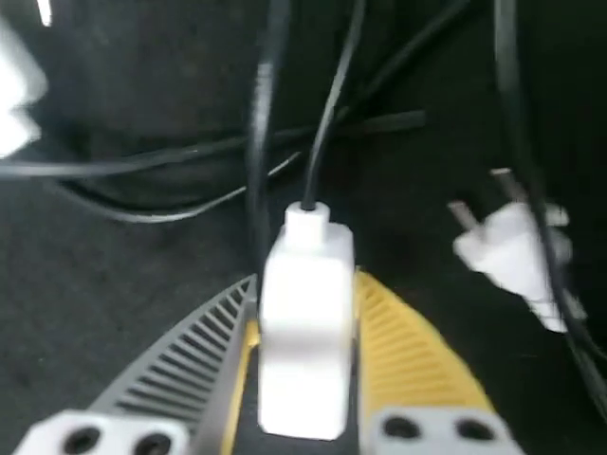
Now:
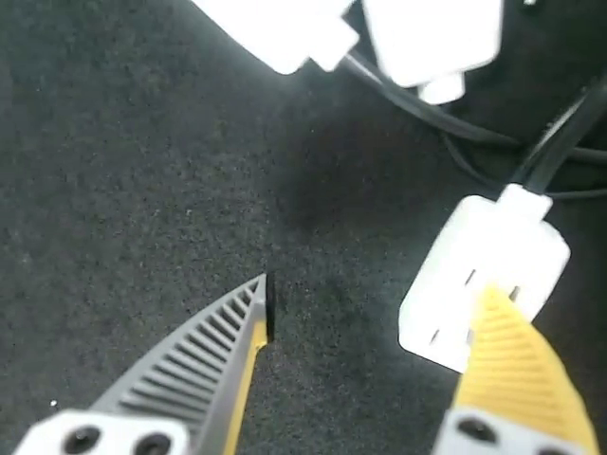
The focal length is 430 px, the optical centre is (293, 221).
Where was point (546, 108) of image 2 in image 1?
[153, 113]
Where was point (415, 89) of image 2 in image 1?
out of view
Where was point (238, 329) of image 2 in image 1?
on the gripper
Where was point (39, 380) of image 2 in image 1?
out of view
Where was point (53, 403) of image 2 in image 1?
out of view
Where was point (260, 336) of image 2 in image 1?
on the gripper
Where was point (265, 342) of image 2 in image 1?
on the gripper
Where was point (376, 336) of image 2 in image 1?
hidden
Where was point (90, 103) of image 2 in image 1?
out of view
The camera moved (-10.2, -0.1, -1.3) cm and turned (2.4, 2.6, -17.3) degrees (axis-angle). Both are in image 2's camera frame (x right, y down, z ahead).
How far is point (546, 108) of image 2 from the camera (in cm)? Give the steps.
Match in image 1: (153, 113)
Lens distortion: small
Corrected for the turn = (153, 113) rotated by (-2.4, -2.6, 17.3) degrees = (169, 91)
Shift in x = 169 − 546 = -377 px
Pixels from centre = 169 − 293 = -124 px
Depth = (focal length × move right − pixels from centre × move ahead) / shift = (430 × (-10.2) − (-124) × (-1.3)) / (-377) = (-4386 − 161.2) / (-377) = -4547.2 / (-377) = 12.1 cm
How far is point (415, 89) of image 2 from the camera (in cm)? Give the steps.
Match in image 1: out of view, so can't triangulate
Depth by eye ≈ 11.1 cm
